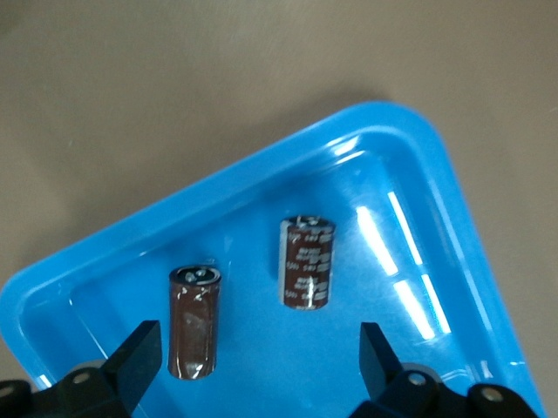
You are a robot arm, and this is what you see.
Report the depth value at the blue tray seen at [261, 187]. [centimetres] 17.2
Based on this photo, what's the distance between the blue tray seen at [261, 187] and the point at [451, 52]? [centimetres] 12.4
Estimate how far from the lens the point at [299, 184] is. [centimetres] 19.3
